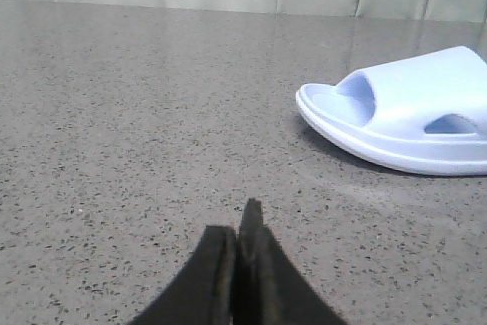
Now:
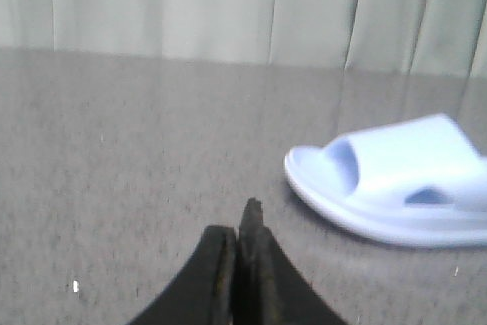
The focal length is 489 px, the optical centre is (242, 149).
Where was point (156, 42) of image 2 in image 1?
out of view
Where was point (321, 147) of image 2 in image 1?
[333, 85]
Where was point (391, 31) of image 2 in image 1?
out of view
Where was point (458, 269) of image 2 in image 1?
[481, 195]
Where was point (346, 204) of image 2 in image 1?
[361, 134]
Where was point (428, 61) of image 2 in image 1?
[443, 8]
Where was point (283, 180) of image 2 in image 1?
[295, 115]
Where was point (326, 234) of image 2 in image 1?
[341, 165]
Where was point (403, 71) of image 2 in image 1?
[417, 17]
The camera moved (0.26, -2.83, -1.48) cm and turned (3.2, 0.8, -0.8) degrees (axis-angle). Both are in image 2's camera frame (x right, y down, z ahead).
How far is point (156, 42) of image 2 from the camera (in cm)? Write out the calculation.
In image 1: out of view, so can't triangulate
Depth by eye ~ 73.6 cm
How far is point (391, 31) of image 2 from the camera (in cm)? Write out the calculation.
In image 1: out of view, so can't triangulate
Depth by eye ~ 73.1 cm
